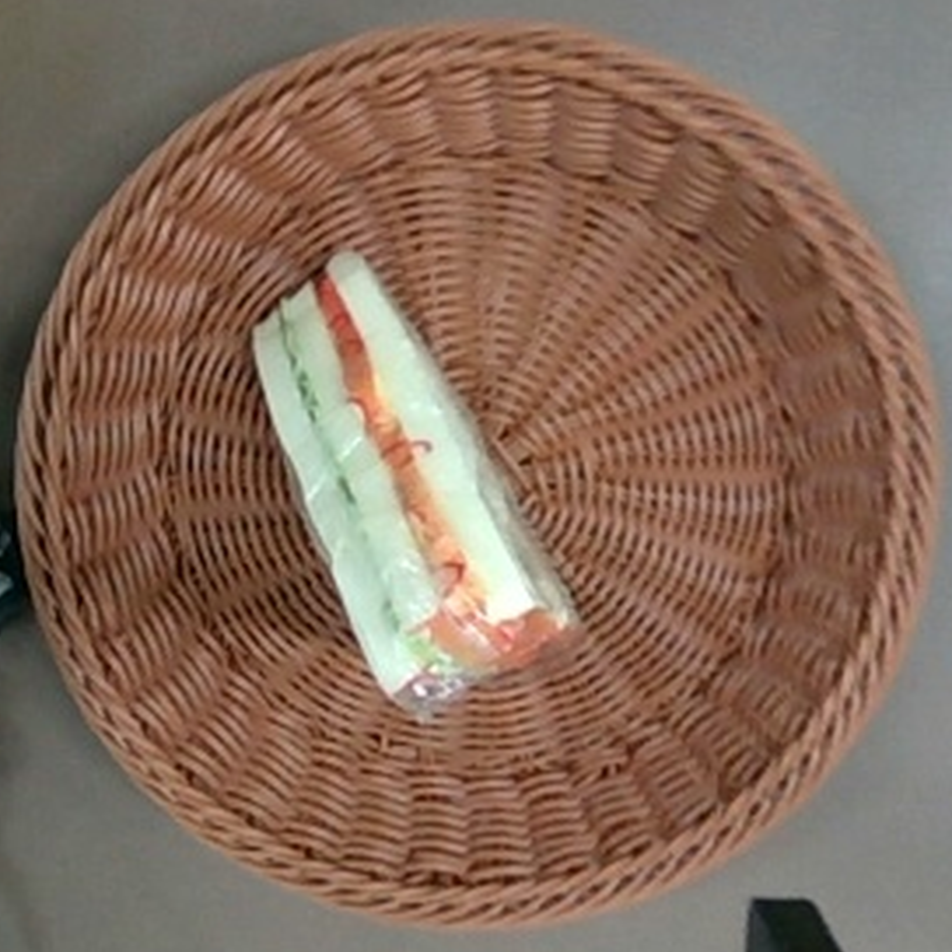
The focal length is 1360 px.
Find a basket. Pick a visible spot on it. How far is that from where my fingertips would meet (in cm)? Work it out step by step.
Where the fingertips would meet: pixel (356, 918), depth: about 16.3 cm
Basket: pixel (677, 341), depth: about 45.7 cm
Ahead = object depth - fingertip depth = 45.7 - 16.3 = 29.4 cm
Right of the fingertips: about 8.6 cm
Down from the fingertips: about -10.0 cm
Total distance = sqrt(ahead^2 + right^2 + down^2) = sqrt(29.4^2 + 8.6^2 + (-10.0)^2) = 32.2 cm
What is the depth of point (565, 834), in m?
0.469
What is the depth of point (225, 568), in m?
0.479
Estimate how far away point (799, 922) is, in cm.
13.7
